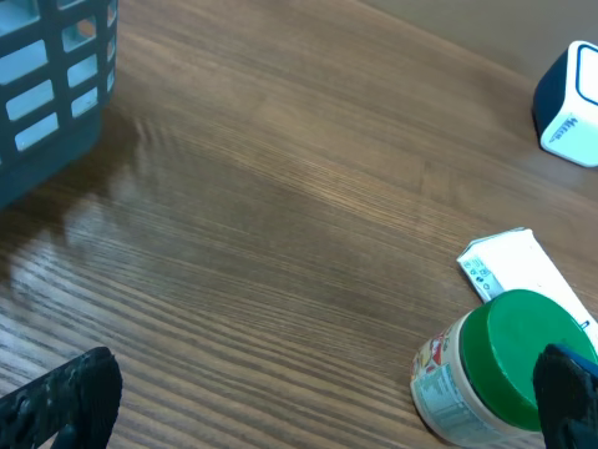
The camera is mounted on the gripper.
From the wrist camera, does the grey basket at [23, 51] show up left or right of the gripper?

left

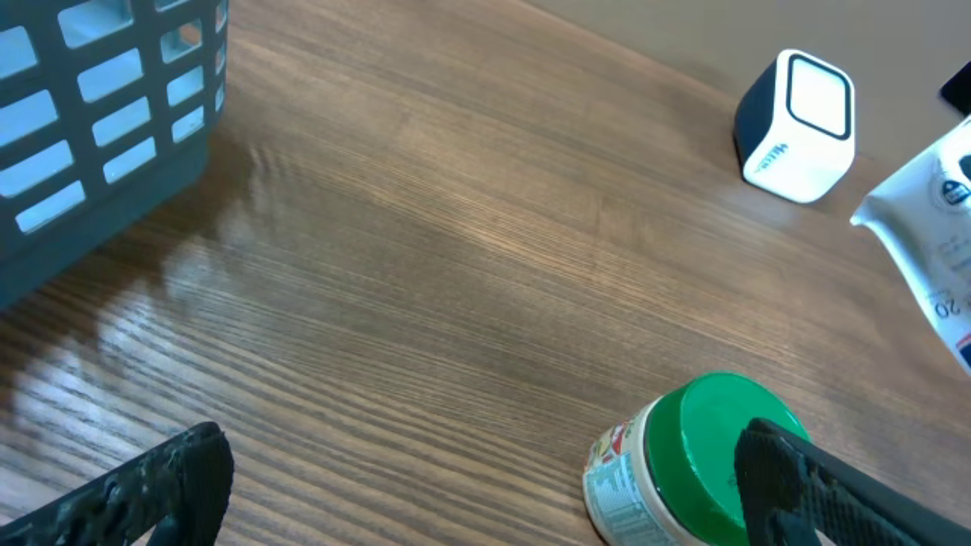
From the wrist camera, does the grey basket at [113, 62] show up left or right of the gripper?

left

